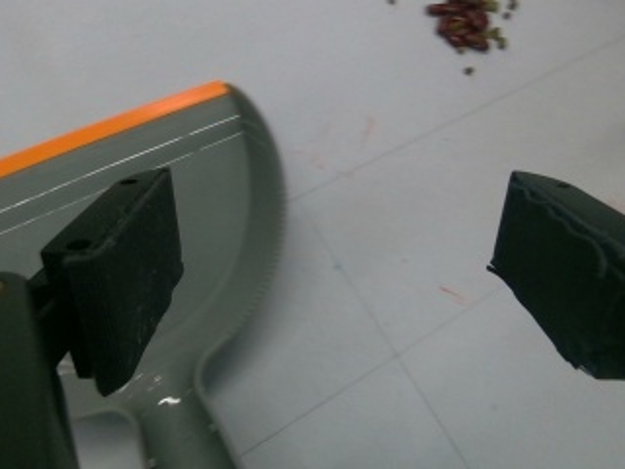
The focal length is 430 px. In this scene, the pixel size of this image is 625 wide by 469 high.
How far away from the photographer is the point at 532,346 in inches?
7.77

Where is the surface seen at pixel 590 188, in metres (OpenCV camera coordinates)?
(0.155, -0.026, 0.234)

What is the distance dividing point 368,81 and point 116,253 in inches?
8.50

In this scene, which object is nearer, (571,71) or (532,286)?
(532,286)

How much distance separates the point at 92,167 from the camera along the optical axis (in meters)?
0.22

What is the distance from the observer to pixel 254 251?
209mm

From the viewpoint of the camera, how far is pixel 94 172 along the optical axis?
8.65 inches

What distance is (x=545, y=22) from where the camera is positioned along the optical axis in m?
0.28

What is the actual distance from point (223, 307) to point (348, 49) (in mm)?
176

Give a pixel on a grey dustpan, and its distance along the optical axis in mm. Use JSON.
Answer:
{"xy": [221, 186], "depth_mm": 222}

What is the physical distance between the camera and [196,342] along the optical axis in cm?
18.9

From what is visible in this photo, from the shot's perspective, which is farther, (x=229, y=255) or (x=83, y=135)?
(x=83, y=135)

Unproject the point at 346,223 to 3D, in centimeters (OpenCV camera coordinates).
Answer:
(1.7, -0.6, 21.8)

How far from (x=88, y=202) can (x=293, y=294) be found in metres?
0.11

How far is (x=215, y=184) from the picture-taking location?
22.2cm

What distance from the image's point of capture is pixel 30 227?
20.5 cm

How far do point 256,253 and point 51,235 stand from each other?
3.92 inches

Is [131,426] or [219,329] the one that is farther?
[219,329]
